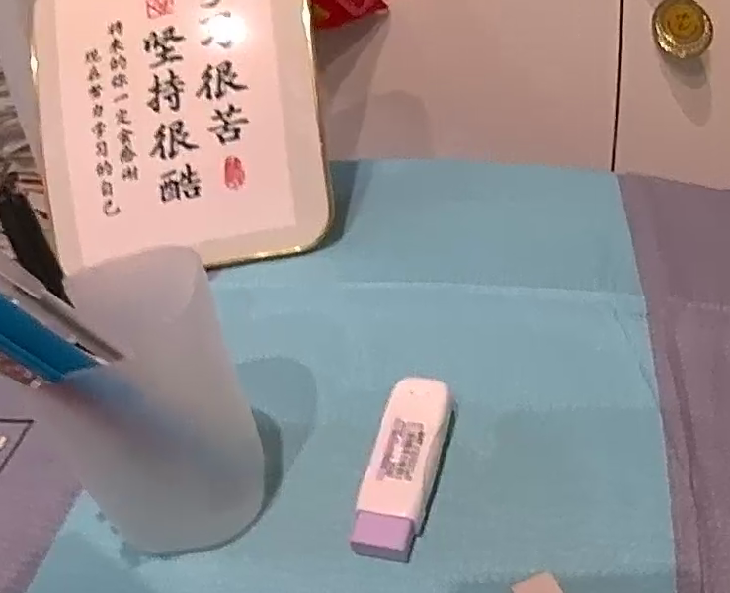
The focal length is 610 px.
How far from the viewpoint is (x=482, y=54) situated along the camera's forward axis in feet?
1.922

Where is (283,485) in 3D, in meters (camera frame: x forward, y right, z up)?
(0.232, -0.033, -0.074)

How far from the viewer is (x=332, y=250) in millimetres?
379

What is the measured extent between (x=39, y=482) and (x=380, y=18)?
0.540 meters

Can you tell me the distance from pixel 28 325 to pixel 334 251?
24.5cm

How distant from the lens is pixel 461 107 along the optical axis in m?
0.627

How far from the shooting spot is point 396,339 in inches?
11.79

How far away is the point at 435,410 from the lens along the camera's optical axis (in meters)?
0.230

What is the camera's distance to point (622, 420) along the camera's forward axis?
0.237m

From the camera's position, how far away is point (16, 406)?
305 millimetres

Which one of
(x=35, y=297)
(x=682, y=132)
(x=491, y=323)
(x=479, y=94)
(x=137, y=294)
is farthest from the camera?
(x=479, y=94)

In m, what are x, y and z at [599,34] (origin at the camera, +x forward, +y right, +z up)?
(0.529, 0.215, 0.270)

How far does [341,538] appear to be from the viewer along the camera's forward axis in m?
0.208

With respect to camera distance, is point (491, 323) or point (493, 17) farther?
point (493, 17)

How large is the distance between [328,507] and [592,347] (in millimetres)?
147

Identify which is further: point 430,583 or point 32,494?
point 32,494

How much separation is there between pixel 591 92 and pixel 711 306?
34.7cm

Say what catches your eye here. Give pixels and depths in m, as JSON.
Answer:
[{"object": "medal", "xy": [683, 24], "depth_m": 0.473}, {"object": "gold-framed calligraphy board", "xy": [188, 99], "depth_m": 0.366}, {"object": "frosted cup", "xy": [169, 414], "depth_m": 0.177}]
